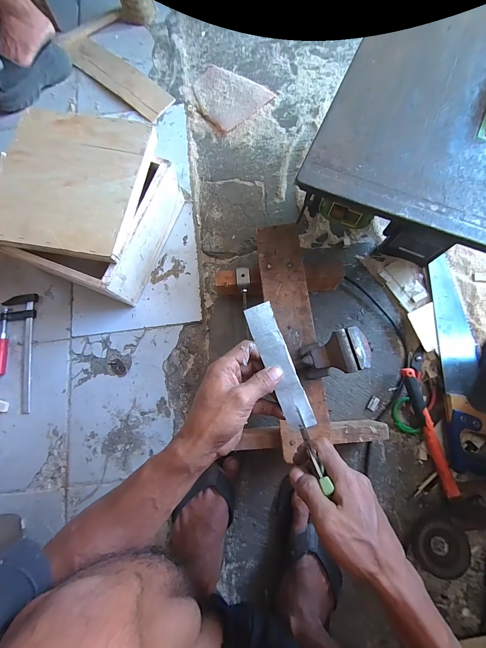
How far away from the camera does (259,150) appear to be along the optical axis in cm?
66.7

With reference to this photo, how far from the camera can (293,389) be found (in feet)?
1.018

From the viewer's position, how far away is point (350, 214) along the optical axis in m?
0.421

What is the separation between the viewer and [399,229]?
0.505 metres

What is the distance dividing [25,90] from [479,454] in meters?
1.334

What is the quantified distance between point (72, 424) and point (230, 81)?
906 millimetres

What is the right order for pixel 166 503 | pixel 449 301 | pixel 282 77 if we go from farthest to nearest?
pixel 282 77, pixel 449 301, pixel 166 503

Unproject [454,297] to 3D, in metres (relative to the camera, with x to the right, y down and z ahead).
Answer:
(0.427, -0.053, 0.542)

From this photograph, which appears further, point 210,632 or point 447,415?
point 447,415

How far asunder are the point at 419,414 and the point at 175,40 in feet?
3.697

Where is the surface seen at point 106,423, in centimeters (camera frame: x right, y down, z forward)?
(-27.6, 20.0, 54.3)

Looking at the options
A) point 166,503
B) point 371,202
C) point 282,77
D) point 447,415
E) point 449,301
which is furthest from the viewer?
point 282,77

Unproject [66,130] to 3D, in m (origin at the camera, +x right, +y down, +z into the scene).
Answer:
(-0.341, -0.373, 0.520)

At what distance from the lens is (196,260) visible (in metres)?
0.613

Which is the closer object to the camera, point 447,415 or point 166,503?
point 166,503

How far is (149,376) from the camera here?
0.561 m

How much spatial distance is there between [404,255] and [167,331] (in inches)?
20.42

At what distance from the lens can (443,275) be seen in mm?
548

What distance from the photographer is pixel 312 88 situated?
681 millimetres

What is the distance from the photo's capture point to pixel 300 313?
466 mm

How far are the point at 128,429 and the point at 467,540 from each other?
0.641m

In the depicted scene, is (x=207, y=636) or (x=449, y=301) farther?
(x=449, y=301)

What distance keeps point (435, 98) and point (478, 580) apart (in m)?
0.766
